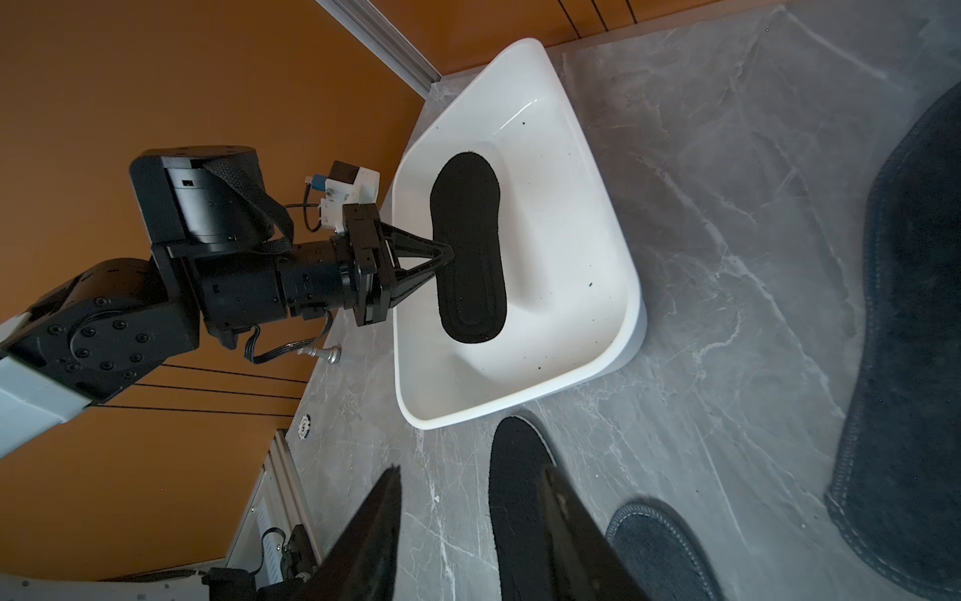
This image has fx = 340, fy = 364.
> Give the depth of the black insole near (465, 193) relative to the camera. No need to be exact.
40 centimeters
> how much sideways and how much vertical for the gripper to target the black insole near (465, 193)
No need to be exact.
1 centimeter left, then 1 centimeter up
